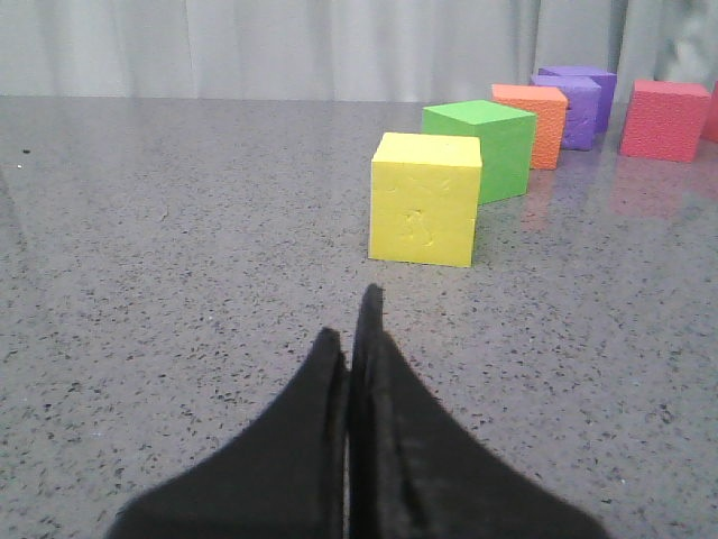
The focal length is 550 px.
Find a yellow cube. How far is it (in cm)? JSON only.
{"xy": [424, 174], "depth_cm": 30.1}
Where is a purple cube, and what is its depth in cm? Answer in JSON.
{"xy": [581, 92], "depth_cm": 51.3}
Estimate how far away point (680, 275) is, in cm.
31.4
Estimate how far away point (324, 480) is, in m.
0.065
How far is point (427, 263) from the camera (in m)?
0.324
